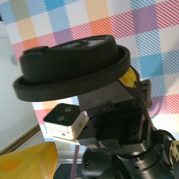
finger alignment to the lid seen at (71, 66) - 0.9 in to the left and 1.9 in up
